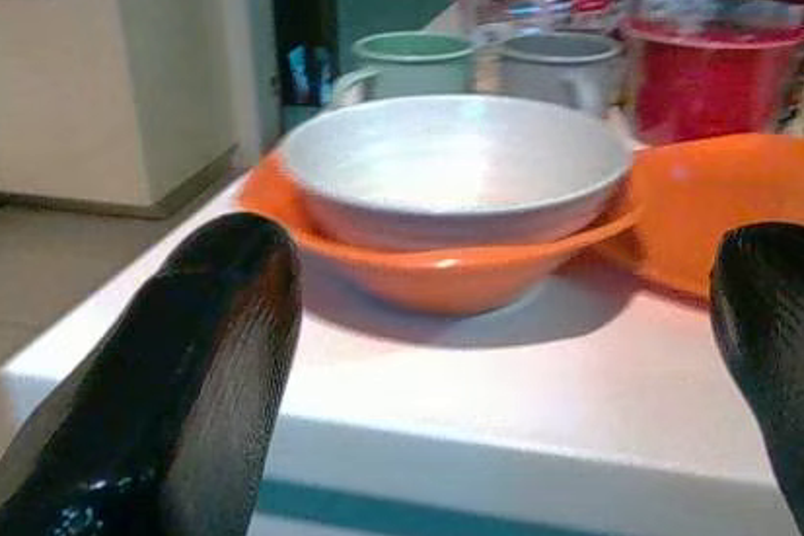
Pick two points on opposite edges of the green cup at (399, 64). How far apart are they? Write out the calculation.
Real size: about 7.8 cm
Edge pixels: (353, 70), (473, 57)
Size in the image = sqrt((473 - 353)^2 + (70 - 57)^2) = 121 px
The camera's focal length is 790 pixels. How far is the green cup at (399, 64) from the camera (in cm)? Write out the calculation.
Depth = focal length * real size / size in the image = 790 * 7.8 / 121 = 50.9 cm
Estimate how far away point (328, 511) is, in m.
0.317
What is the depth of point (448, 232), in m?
0.294
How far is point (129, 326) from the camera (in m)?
0.071
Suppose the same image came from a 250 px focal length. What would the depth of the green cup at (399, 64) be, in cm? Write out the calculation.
Depth = focal length * real size / size in the image = 250 * 7.8 / 121 = 16.1 cm
